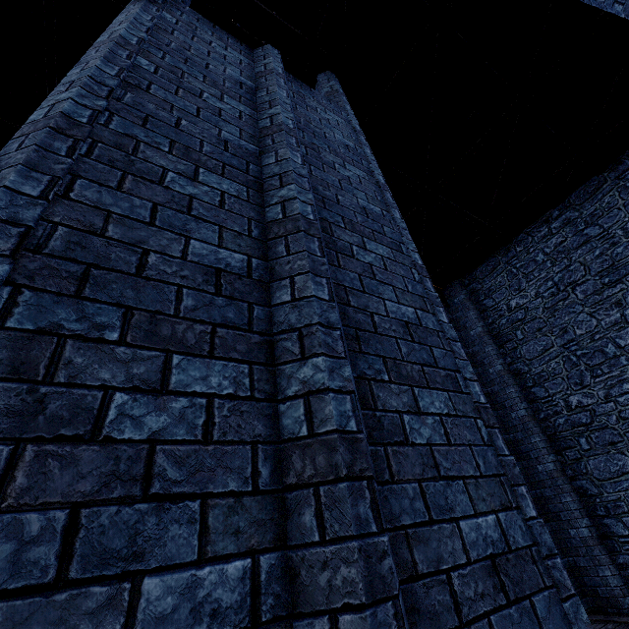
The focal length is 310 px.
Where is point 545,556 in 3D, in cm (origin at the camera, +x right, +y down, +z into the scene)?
(135, 141, 184)

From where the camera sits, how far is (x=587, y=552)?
7.65 m

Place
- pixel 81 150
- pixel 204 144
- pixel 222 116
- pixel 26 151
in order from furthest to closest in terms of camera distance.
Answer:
pixel 222 116
pixel 204 144
pixel 81 150
pixel 26 151

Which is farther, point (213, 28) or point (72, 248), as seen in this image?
point (213, 28)

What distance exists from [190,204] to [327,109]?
12.7 ft

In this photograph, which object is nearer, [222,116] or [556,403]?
[222,116]

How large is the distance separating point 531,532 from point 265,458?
1.78 metres

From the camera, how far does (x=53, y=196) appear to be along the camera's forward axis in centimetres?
149

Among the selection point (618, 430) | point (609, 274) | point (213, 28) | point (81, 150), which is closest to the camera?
point (81, 150)

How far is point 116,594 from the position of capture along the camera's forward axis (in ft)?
2.91

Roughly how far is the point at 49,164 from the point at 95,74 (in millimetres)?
1128

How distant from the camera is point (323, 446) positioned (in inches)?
52.3

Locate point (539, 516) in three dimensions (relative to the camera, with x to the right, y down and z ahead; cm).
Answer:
(144, 129, 201)

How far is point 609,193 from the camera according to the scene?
9062 mm

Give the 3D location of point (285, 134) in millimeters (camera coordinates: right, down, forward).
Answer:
(-272, -1692, 2951)

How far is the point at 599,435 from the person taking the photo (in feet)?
26.8

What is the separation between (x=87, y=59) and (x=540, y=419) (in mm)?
12047

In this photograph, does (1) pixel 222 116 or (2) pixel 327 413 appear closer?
(2) pixel 327 413

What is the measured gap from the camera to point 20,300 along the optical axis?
46.2 inches

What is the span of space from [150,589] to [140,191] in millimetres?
1824

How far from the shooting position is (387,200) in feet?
12.6

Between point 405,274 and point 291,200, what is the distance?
4.30 ft

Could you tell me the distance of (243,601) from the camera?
102 centimetres
